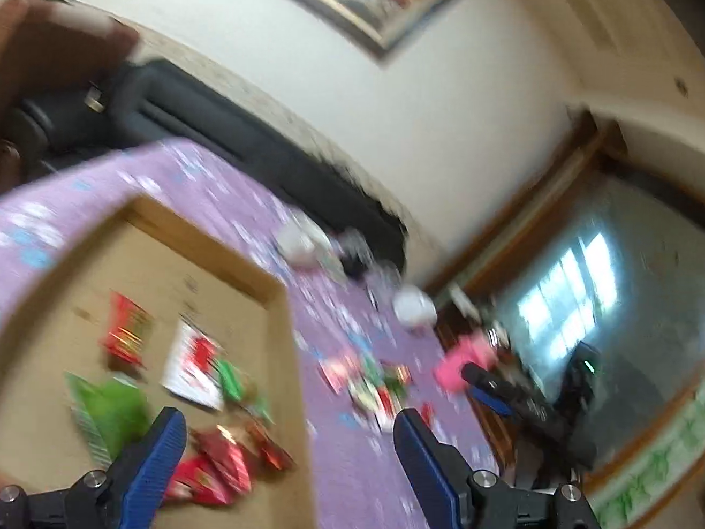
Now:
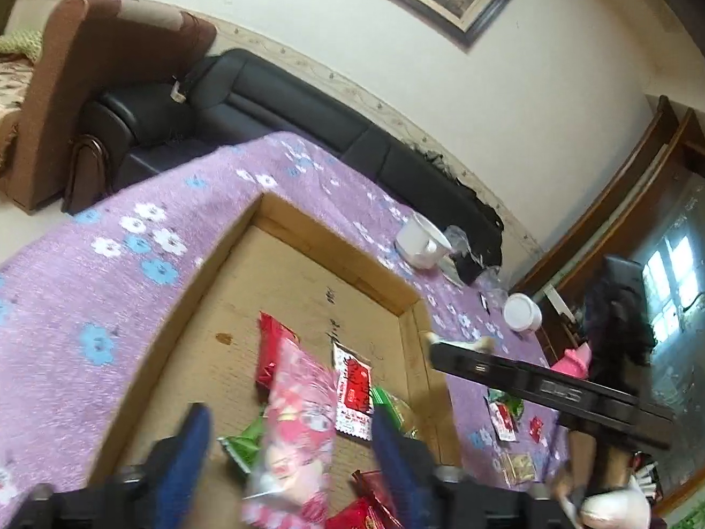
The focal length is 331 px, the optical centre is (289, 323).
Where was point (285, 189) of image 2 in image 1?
[166, 192]
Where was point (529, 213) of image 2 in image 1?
[434, 220]
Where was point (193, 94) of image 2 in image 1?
[111, 102]
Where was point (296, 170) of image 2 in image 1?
[184, 176]
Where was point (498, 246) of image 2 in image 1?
[400, 249]
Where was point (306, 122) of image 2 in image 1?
[213, 131]
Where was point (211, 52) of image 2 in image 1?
[133, 61]
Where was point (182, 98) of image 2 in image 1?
[99, 106]
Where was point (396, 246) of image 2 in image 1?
[276, 246]
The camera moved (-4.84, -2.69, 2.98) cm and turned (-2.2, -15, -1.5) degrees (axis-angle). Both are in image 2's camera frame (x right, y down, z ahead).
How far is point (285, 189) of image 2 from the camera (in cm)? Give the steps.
Match in image 1: (166, 192)
Lens distortion: too large to triangulate
Depth by eye ≈ 40.4 cm
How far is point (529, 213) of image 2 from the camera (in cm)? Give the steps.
Match in image 1: (434, 220)
Lens distortion: too large to triangulate
Depth by eye ≈ 152.6 cm
